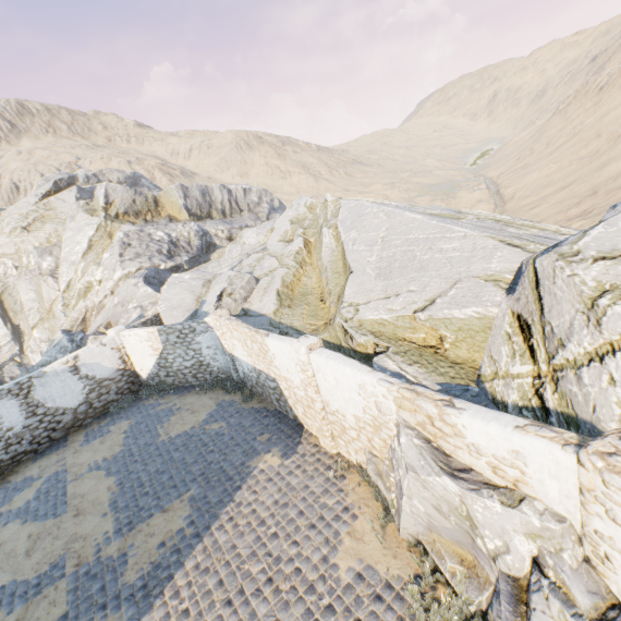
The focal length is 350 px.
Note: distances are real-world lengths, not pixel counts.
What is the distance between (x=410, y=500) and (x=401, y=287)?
19.8 ft

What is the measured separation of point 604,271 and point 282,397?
9.02 metres

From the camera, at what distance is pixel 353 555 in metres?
6.92

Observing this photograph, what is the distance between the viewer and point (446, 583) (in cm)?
601

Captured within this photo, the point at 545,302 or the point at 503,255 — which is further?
the point at 503,255

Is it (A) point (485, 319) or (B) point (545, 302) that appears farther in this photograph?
(A) point (485, 319)

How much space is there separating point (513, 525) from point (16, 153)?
103 meters

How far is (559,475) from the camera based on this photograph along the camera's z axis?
4.28 metres

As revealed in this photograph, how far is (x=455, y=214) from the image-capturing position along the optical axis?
14769mm

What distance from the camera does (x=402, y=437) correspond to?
247 inches

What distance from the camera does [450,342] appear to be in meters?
8.71

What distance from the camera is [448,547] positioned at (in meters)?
6.02

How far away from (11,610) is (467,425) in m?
10.5

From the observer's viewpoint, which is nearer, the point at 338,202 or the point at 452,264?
the point at 452,264

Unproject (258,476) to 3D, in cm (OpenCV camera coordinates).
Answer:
(-137, 445, 965)

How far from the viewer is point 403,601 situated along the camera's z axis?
5.95m

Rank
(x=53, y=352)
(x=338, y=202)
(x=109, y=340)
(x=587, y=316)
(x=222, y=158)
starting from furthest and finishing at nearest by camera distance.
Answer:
(x=222, y=158), (x=53, y=352), (x=338, y=202), (x=109, y=340), (x=587, y=316)

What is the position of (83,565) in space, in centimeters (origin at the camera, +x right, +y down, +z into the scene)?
(-531, 596, 864)

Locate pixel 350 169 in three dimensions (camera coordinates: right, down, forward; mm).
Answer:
(9236, -32522, 78397)

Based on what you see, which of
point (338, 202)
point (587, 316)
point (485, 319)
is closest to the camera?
point (587, 316)

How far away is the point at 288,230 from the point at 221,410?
39.6 feet

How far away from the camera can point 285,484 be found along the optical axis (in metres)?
9.10

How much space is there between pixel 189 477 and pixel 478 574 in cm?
788
